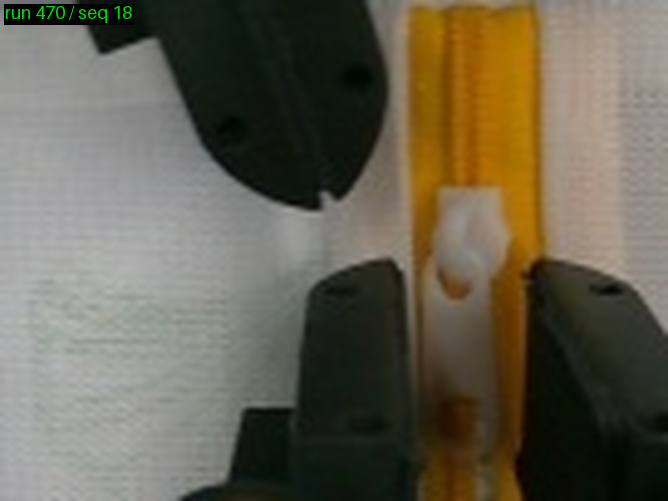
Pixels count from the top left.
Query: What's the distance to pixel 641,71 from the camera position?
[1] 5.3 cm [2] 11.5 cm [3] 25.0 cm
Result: 2
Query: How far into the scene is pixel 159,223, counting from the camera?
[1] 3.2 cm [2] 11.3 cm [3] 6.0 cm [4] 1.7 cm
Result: 2
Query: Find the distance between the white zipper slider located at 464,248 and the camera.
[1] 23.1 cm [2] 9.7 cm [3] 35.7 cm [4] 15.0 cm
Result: 2
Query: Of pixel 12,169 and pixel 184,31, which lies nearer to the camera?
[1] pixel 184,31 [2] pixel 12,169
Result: 1
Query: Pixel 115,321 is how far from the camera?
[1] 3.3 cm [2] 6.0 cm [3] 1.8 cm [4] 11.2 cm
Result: 4
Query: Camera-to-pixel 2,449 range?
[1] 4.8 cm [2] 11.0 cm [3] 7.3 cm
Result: 2
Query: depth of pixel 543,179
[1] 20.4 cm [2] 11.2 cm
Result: 2
